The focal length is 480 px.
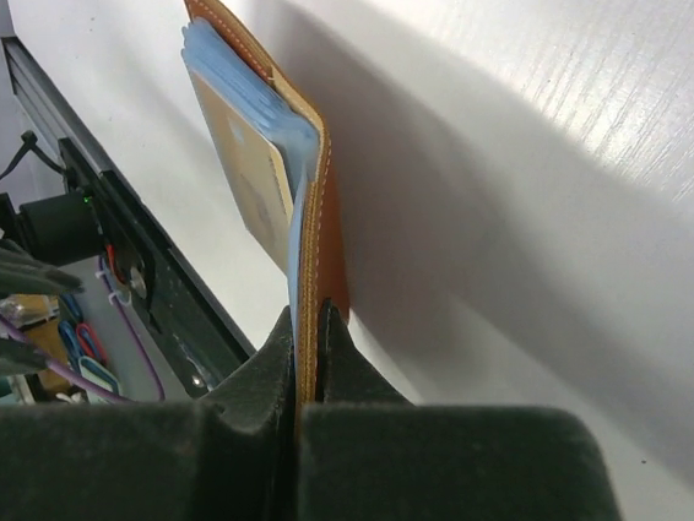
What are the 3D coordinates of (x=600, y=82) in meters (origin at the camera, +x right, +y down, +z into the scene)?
(0.055, -0.039, 0.105)

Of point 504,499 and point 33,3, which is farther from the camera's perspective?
point 33,3

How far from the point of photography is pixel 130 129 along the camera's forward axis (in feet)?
1.085

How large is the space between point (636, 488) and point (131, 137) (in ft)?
1.119

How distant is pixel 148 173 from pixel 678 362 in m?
0.319

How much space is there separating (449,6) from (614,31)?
0.043 m

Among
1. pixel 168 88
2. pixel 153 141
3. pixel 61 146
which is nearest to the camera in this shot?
pixel 168 88

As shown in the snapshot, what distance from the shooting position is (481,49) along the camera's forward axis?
0.401ft

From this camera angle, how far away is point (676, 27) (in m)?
0.092

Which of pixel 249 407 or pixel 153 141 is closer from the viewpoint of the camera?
pixel 249 407

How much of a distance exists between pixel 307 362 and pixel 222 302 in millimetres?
222

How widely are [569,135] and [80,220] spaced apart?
42.0 cm

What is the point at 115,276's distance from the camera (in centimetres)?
46.2

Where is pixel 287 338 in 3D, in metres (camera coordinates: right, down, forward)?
(-0.014, 0.018, 0.112)

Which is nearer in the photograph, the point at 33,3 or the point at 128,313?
the point at 33,3

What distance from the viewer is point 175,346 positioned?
40.9cm

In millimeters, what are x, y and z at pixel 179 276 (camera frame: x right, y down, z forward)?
(-125, 12, 355)

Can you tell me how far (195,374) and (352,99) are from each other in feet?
0.979

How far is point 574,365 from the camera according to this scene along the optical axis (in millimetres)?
133

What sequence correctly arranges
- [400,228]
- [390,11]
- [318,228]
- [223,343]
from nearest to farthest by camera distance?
[318,228], [390,11], [400,228], [223,343]

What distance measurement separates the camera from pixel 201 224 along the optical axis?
29.1 centimetres

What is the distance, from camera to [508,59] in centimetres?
11.8

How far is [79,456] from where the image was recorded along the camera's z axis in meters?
0.032
